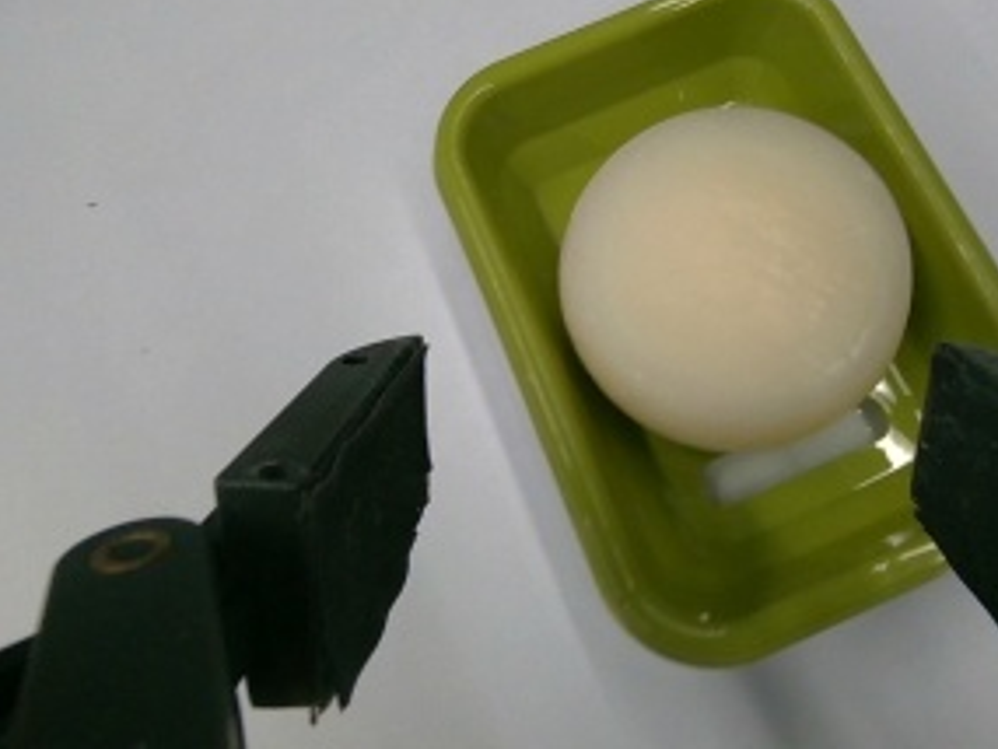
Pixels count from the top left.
Question: Left or right: which direction should I push the round cream-coloured soap to close its gap with the photo's centre line? Answer in JSON.
Answer: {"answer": "left"}

Question: In a horizontally flipped, selfie-style version of this photo, is the round cream-coloured soap on the left or right? Answer in JSON.
Answer: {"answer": "left"}

